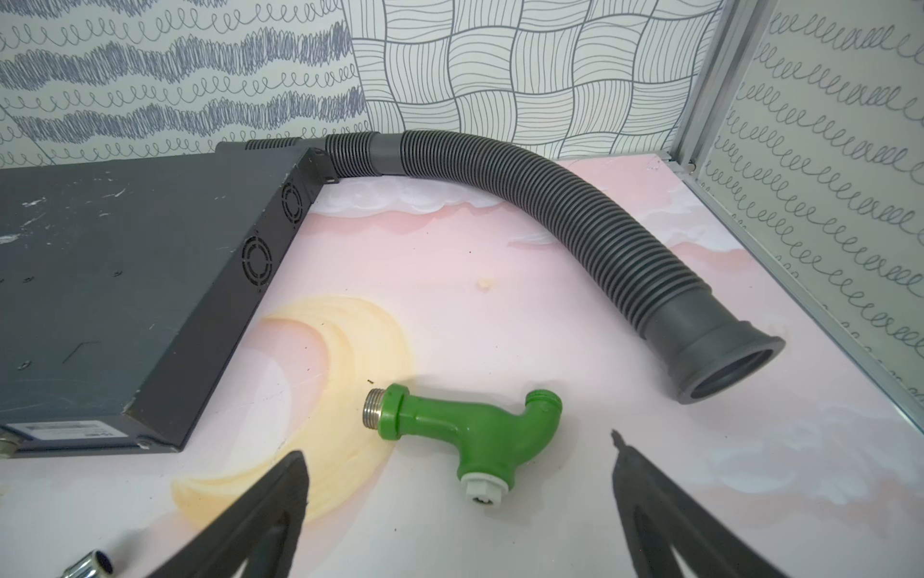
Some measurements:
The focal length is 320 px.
From the wrist camera's view, if the gripper slides left, is it moving away from or toward the corrugated grey hose at 710,348? Answer: Away from.
Would it be a mistake to describe the green pipe fitting at 495,438 as being to the right of the corrugated grey hose at 710,348 in this photo? Answer: Yes.
